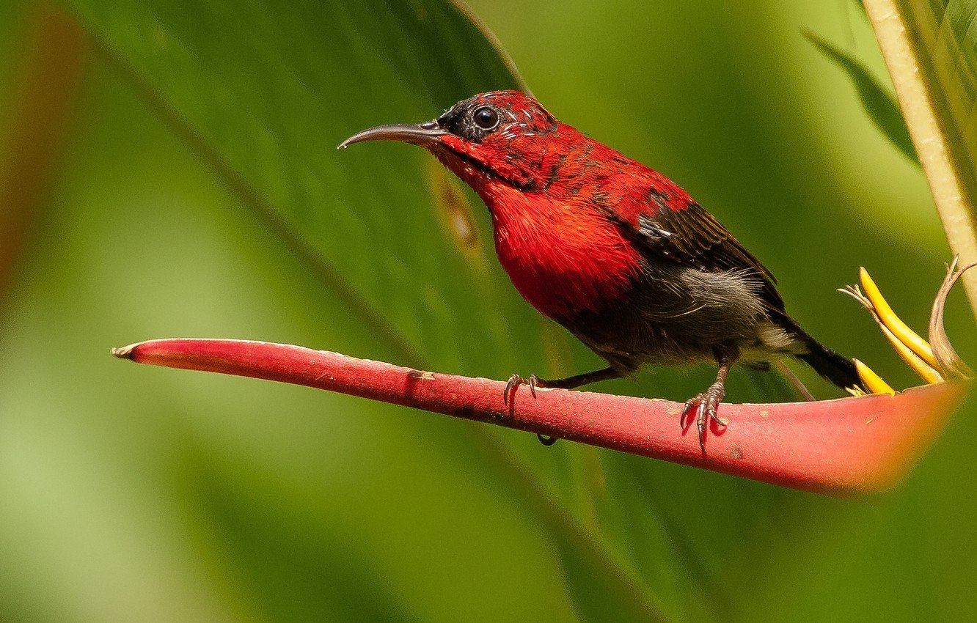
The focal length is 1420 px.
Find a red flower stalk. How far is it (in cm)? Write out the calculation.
Location: (623, 421)
Edge pixels: (112, 350), (921, 450)
Apparent size = √((921 - 112)² + (450 - 350)²) = 815 px
Real size ≈ 15.2 cm
Distance = focal length × real size / apparent size = 1420 × 15.2 / 815 = 26.5 cm
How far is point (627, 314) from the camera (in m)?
0.40
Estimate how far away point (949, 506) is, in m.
0.21
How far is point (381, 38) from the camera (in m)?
0.36
